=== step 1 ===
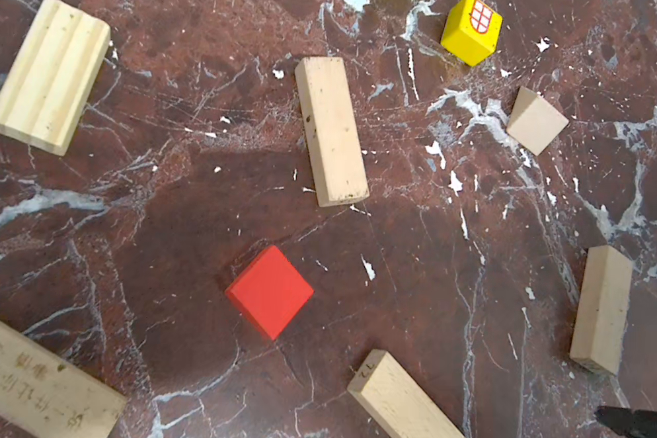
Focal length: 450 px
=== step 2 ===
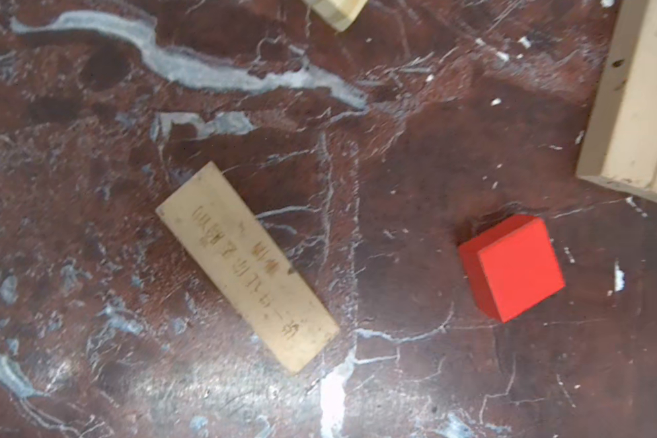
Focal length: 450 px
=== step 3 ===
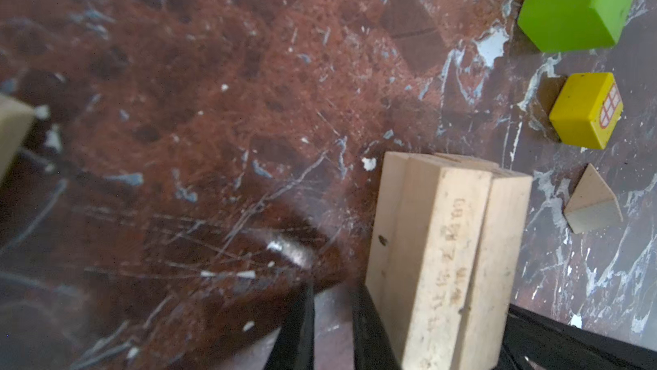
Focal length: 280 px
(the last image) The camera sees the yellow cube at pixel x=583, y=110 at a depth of 14.3cm.
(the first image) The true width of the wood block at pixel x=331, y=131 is 2.9cm.
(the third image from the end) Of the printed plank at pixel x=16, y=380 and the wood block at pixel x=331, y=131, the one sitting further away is the wood block.
